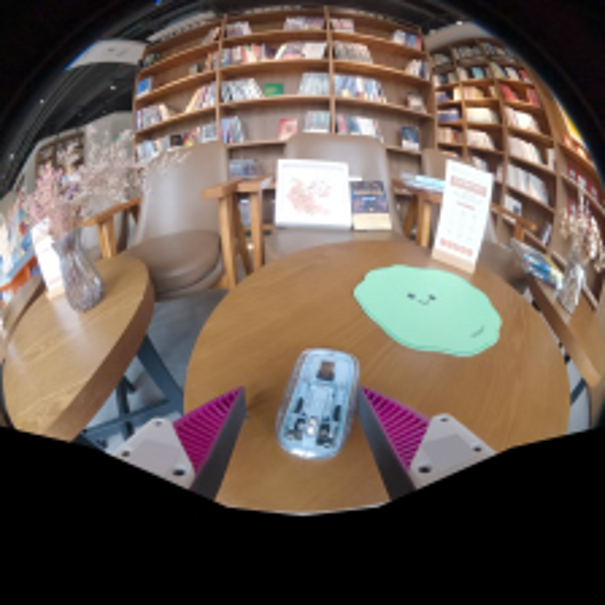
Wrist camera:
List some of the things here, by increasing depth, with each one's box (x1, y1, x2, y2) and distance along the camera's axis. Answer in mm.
- green mouse pad: [354, 265, 502, 357], 308 mm
- white sign stand: [432, 162, 494, 273], 335 mm
- brown leather chair: [122, 140, 235, 300], 826 mm
- dark book: [351, 181, 392, 230], 864 mm
- white framed picture: [275, 159, 351, 230], 867 mm
- brown leather chair: [265, 132, 405, 262], 880 mm
- dark book: [167, 135, 184, 149], 1453 mm
- dark book: [400, 127, 419, 151], 1517 mm

